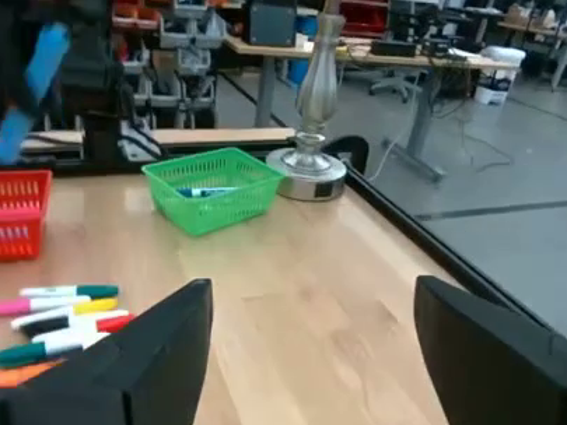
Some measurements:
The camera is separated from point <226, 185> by 25.6 in.
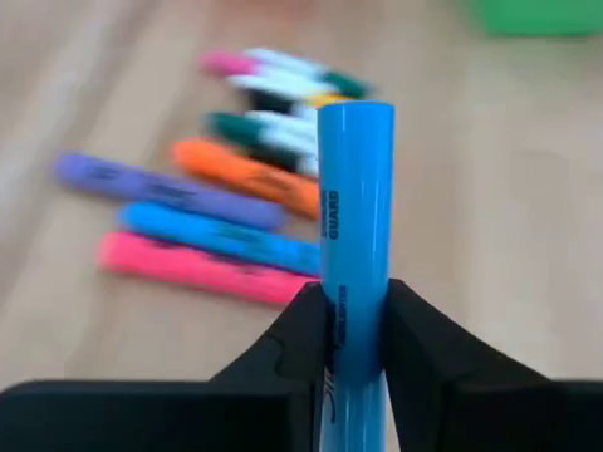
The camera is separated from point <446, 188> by 10.2 in.
